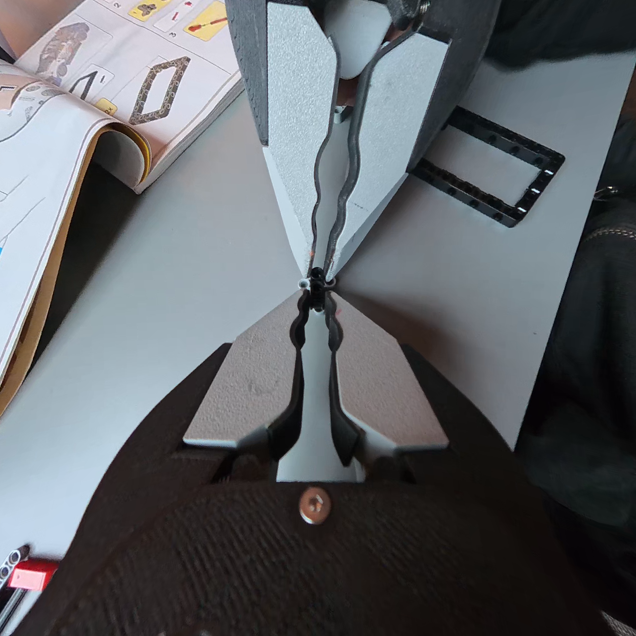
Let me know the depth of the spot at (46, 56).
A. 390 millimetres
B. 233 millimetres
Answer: B
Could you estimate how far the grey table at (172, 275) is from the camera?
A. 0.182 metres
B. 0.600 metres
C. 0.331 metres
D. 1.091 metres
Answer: A
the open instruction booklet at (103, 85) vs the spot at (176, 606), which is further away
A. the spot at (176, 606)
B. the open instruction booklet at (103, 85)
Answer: B
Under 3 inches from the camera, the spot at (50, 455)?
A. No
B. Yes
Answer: A
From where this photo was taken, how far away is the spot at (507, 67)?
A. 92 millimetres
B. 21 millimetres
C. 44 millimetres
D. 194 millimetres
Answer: D
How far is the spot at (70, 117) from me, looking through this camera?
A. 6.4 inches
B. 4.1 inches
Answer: A
